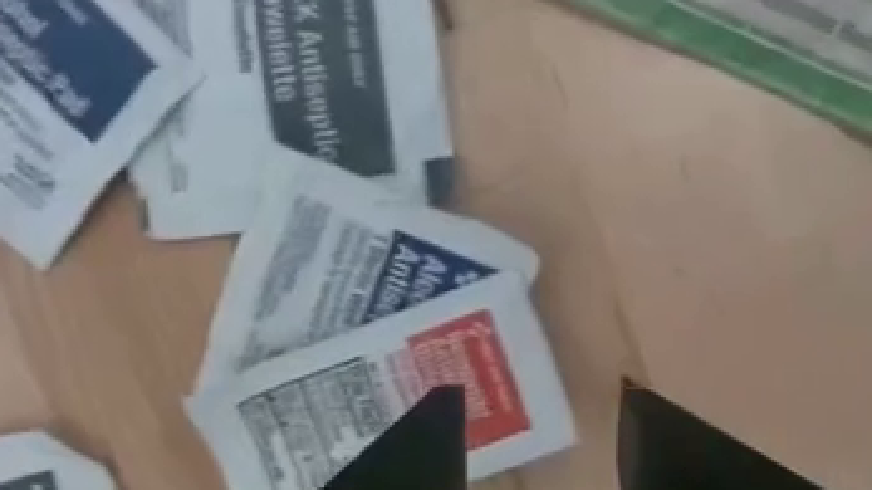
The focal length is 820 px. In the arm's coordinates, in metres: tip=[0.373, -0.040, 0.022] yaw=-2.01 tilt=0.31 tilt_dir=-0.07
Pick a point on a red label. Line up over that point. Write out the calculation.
Red label: at (461, 360)
Where the gripper would land: (545, 374)
Error right in the image: about -0.015 m
Error up in the image: about 0.002 m
Image right, in the arm's axes = (cos(yaw), sin(yaw)) = (cos(-2.01), sin(-2.01)) = (-0.425, -0.905)
Image up, in the arm's axes = (-sin(yaw), cos(yaw)) = (0.905, -0.425)
Move = error right * image right + error up * image up = -0.015 * (-0.425, -0.905) + 0.002 * (0.905, -0.425) = (0.008, 0.013) m
Target = tip + move = (0.373, -0.040) + (0.008, 0.013) = (0.381, -0.027) m
Distance to move = sqrt(0.008^2 + 0.013^2) = 0.015 m
Lined up before moving (within 0.02 m)? 0.015 < 0.02, so yes
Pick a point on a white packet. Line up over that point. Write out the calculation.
White packet: at (16, 76)
Where the gripper would land: (545, 374)
Error right in the image: about -0.092 m
Error up in the image: about 0.051 m
Image right, in the arm's axes = (cos(yaw), sin(yaw)) = (cos(-2.01), sin(-2.01)) = (-0.425, -0.905)
Image up, in the arm's axes = (-sin(yaw), cos(yaw)) = (0.905, -0.425)
Move = error right * image right + error up * image up = -0.092 * (-0.425, -0.905) + 0.051 * (0.905, -0.425) = (0.085, 0.062) m
Target = tip + move = (0.373, -0.040) + (0.085, 0.062) = (0.458, 0.022) m
Distance to move = sqrt(0.085^2 + 0.062^2) = 0.105 m
Lined up before moving (within 0.02 m)? 0.105 >= 0.02, so no
